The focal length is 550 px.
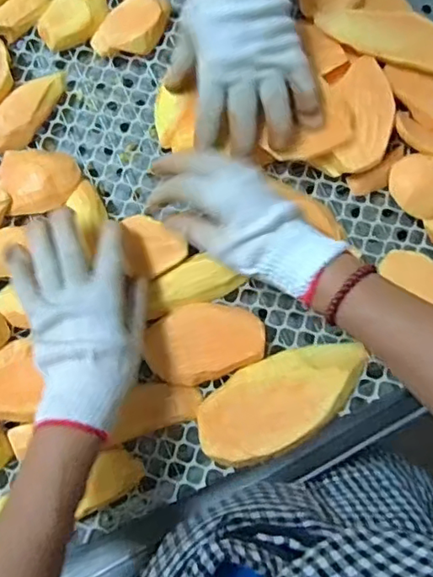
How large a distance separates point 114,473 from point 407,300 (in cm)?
27.0

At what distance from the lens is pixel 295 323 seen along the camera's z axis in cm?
53.9

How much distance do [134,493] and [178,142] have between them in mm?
319

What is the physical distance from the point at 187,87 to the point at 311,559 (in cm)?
39.6

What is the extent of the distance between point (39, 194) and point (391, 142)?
342 mm

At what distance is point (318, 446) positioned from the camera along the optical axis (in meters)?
0.528

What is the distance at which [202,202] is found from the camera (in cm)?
44.1

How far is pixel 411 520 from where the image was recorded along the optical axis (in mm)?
441

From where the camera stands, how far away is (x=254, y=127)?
1.603ft

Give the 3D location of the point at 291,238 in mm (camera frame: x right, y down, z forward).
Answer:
(53, -41, 432)

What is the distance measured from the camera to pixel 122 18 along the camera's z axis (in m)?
0.510

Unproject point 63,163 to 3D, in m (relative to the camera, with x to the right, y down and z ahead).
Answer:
(-0.148, -0.121, 0.499)

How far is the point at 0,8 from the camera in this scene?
19.62 inches

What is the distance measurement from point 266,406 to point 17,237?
0.259m

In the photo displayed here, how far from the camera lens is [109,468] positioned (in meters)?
0.472

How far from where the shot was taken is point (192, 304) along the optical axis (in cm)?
50.4

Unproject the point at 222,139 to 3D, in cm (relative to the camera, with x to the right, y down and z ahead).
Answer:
(0.2, -13.8, 49.5)

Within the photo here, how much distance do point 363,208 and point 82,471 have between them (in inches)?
13.77
